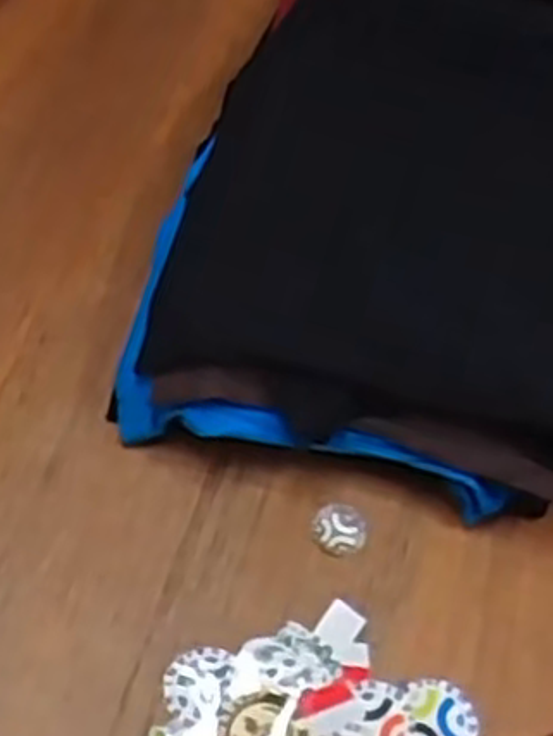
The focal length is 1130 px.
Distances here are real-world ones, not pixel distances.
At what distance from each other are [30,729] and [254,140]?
0.531m

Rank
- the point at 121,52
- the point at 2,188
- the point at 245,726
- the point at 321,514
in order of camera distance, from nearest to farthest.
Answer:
the point at 245,726, the point at 321,514, the point at 2,188, the point at 121,52

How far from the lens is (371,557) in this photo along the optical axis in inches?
32.00

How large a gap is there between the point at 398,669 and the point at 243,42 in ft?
1.983

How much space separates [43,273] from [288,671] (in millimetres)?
387

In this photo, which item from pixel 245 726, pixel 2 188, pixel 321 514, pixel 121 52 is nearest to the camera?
pixel 245 726

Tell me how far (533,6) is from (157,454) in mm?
611

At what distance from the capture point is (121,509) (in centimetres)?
82.0

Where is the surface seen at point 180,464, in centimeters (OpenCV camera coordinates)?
(-7.2, 7.1, 84.1)

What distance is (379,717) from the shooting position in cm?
75.2

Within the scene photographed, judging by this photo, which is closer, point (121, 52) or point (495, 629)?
point (495, 629)

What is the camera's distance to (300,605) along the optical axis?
802 mm

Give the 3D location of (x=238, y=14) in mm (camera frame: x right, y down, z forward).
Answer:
(-37, -346, 1086)

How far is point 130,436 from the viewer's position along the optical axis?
0.844 meters

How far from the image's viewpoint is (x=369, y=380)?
77.5 cm

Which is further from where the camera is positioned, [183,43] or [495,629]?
[183,43]

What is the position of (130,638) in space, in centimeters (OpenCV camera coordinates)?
(-9.9, 18.2, 77.1)

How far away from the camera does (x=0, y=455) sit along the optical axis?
0.834 m

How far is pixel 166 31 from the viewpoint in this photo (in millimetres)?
1077

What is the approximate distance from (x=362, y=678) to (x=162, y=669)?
133 millimetres

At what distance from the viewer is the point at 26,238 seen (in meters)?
0.951

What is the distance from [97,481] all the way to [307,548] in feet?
0.526
